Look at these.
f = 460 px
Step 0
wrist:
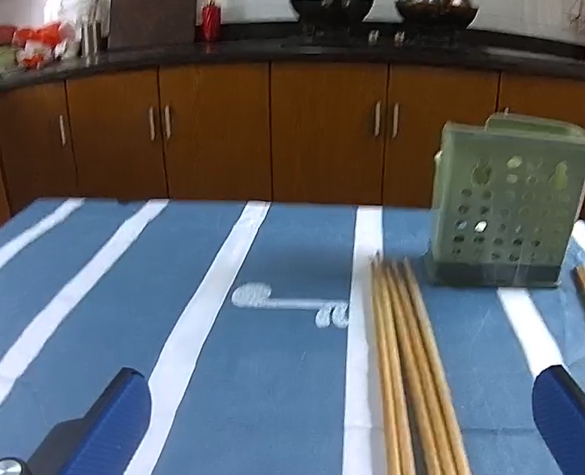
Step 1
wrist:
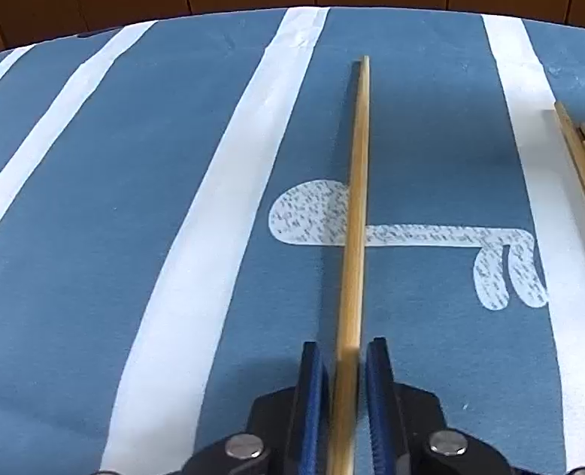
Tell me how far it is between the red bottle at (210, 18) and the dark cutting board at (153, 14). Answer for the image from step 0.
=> 26cm
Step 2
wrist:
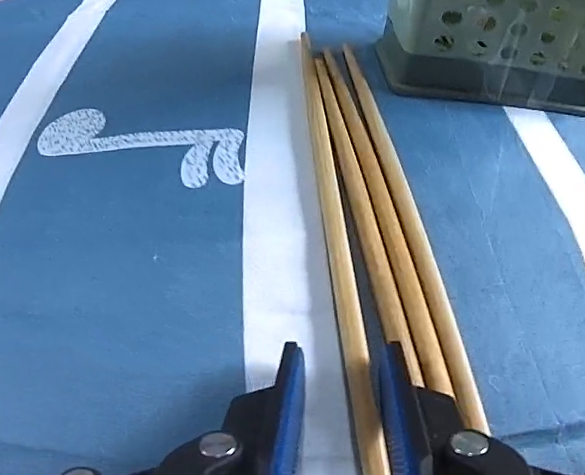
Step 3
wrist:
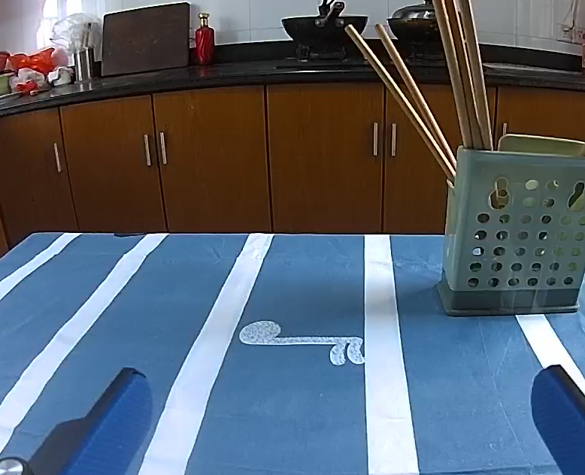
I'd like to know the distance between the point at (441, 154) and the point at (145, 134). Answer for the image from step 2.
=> 12cm
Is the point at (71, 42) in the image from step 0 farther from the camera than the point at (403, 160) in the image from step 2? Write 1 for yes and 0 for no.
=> 1
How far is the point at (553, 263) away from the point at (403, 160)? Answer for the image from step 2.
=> 7cm
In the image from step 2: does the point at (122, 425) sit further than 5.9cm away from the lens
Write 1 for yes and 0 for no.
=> 1
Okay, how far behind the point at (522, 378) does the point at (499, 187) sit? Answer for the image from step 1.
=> 5cm
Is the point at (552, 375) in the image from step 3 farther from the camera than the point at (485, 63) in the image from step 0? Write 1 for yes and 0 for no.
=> 0
